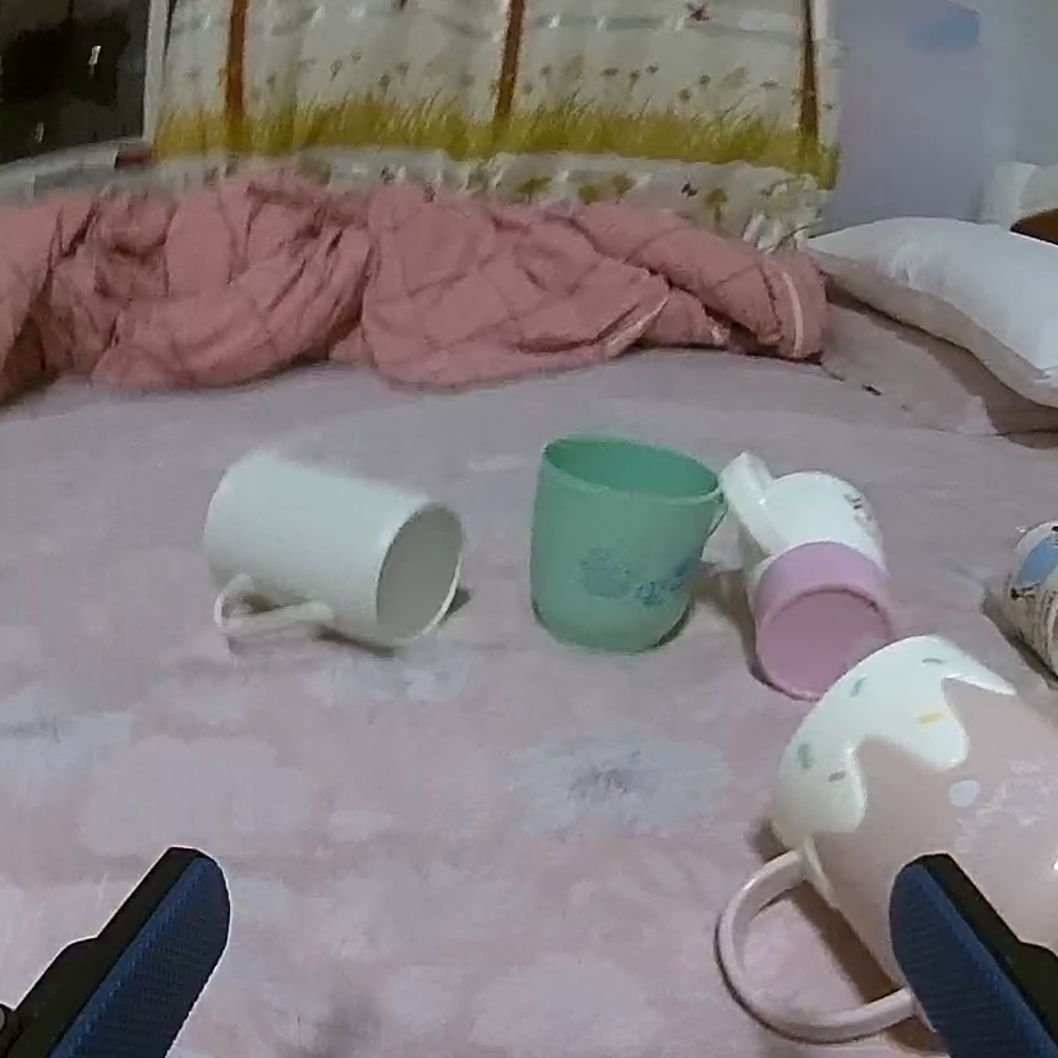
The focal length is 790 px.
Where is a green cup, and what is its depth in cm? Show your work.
Position in the image: (624, 516)
Edges: (532, 530), (699, 559)
Apparent size = √((699 − 532)² + (559 − 530)²) = 169 px
Real size ≈ 8.1 cm
Depth = focal length × real size / apparent size = 790 × 8.1 / 169 = 37.9 cm
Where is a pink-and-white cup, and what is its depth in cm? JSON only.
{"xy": [815, 579], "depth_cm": 31.8}
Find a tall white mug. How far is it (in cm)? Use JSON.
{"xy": [304, 544], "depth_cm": 34.4}
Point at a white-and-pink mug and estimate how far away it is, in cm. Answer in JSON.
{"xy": [923, 753], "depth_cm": 17.6}
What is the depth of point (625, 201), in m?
1.189
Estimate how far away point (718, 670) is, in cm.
35.9
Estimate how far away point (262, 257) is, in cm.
91.0
